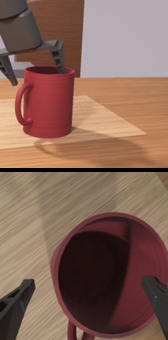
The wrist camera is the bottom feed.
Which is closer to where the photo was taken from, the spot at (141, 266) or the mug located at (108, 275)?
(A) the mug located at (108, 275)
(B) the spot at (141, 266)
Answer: B
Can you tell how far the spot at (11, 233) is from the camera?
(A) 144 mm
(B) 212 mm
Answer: B
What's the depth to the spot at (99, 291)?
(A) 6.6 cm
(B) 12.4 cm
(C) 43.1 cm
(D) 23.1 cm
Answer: D
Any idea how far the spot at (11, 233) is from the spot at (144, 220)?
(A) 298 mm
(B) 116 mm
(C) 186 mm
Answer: C
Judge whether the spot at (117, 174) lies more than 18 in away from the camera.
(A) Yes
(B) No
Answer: B
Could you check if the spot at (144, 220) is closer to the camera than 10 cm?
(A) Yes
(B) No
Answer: B
